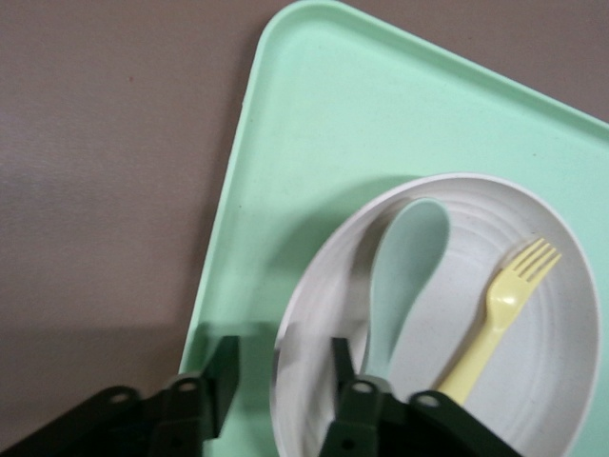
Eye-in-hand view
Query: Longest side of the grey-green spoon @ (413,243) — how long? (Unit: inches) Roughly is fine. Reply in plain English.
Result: Taking its longest dimension, the grey-green spoon @ (413,243) measures about 3 inches.
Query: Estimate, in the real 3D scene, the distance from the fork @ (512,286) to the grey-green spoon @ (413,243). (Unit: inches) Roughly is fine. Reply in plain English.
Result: The distance from the fork @ (512,286) to the grey-green spoon @ (413,243) is 3 inches.
